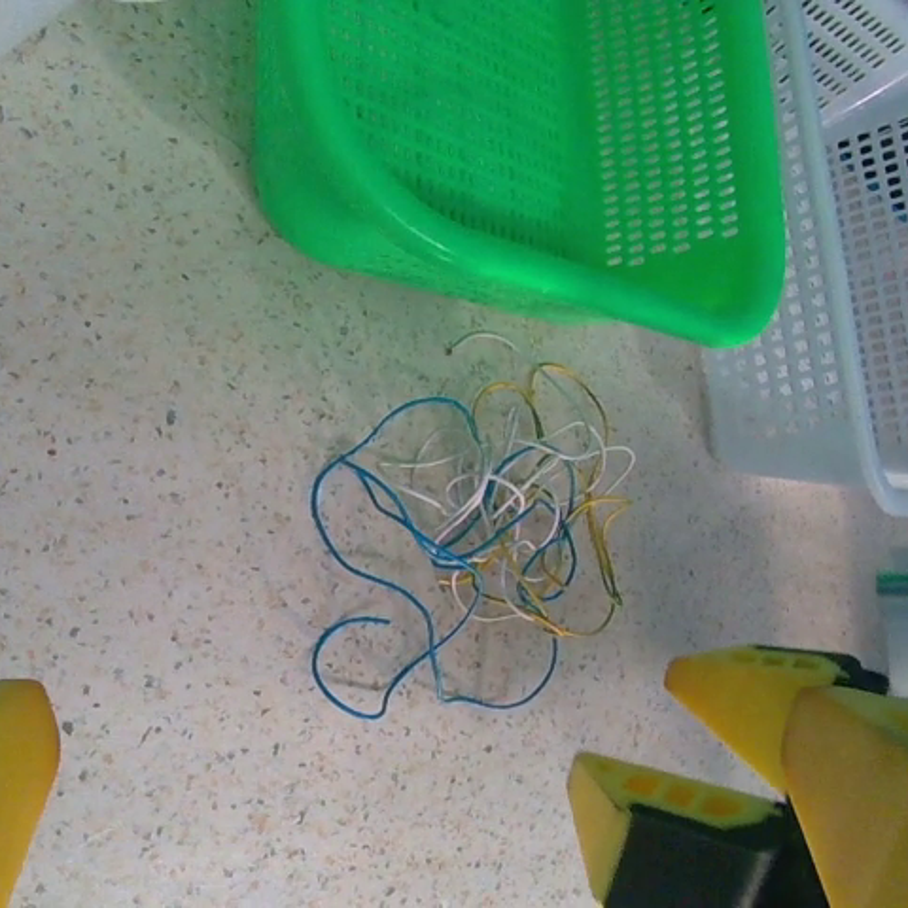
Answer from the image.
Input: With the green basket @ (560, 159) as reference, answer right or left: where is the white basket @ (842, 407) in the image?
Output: right
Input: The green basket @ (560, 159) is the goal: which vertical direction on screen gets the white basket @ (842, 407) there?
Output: up
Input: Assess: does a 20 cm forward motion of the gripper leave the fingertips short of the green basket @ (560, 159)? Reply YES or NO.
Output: YES
